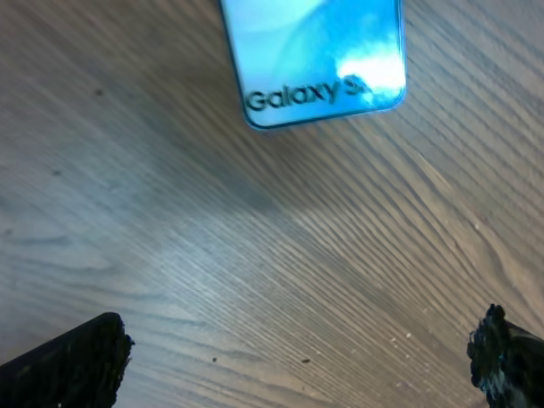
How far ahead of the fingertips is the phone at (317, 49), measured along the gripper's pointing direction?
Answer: 4.0 inches.
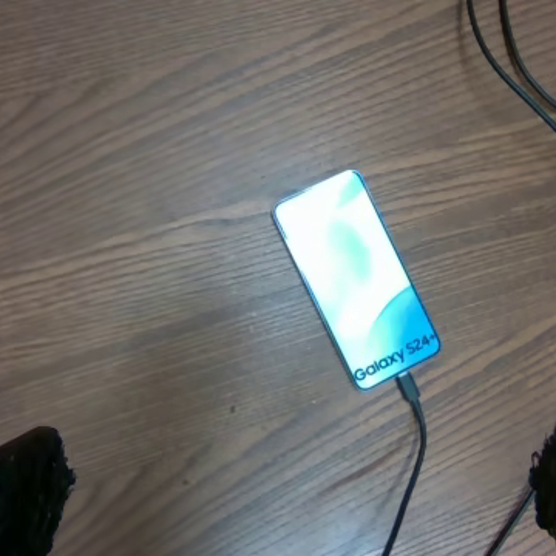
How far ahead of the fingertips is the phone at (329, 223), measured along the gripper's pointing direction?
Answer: 11.5 inches.
